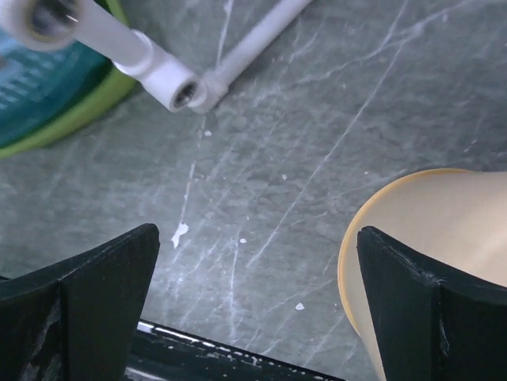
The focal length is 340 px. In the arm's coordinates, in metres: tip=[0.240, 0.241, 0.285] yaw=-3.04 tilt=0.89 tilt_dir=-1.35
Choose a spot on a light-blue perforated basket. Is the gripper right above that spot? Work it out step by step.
Light-blue perforated basket: pixel (2, 86)
Spot straight below the gripper: (303, 207)
Gap right in the image ≈ -0.264 m
Gap up in the image ≈ 0.115 m
Image right, in the arm's axes = (cos(yaw), sin(yaw)) = (cos(-3.04), sin(-3.04)) = (-0.995, -0.101)
Image up, in the arm's axes = (-sin(yaw), cos(yaw)) = (0.101, -0.995)
Move = gap right × image right + gap up × image up = -0.264 × (-0.995, -0.101) + 0.115 × (0.101, -0.995) = (0.274, -0.088) m
New position = tip + move = (0.240, 0.241) + (0.274, -0.088) = (0.514, 0.153) m
Length of the move = √(0.274² + (-0.088)²) = 0.288 m
Lined up (within 0.02 m)? 0.288 ≥ 0.02, so no
